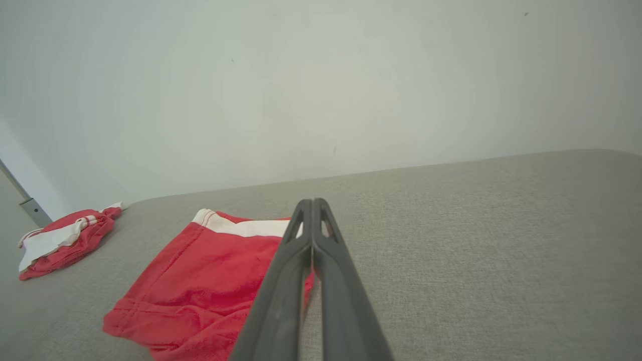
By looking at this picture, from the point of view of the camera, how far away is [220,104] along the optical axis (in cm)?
59.9

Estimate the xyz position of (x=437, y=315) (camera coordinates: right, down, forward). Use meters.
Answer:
(0.089, 0.089, 0.187)

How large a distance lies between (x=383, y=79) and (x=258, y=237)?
0.42m

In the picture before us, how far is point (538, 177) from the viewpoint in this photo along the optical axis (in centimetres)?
30.8

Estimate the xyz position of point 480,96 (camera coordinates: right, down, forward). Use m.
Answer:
(0.310, -0.204, 0.474)

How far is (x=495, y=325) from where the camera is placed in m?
0.17

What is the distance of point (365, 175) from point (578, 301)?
0.30 meters

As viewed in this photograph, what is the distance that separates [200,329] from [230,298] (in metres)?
0.03

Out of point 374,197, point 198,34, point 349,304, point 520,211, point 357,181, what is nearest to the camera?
point 349,304

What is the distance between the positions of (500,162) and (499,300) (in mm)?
267

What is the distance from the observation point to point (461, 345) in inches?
6.55

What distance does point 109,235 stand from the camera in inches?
17.42

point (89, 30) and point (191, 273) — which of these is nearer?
point (191, 273)

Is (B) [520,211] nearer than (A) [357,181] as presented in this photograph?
Yes

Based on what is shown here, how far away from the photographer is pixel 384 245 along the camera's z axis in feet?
0.85

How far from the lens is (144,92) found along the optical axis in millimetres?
631

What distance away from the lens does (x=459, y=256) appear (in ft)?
0.74

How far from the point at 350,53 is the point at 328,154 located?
0.22 m

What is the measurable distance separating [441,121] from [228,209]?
0.46 meters

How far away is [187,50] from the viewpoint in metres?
0.56

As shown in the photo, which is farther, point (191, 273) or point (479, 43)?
point (479, 43)

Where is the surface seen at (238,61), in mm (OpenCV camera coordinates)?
(-186, -308, 542)

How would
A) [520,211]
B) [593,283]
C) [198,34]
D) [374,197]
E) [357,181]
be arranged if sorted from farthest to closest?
1. [198,34]
2. [357,181]
3. [374,197]
4. [520,211]
5. [593,283]
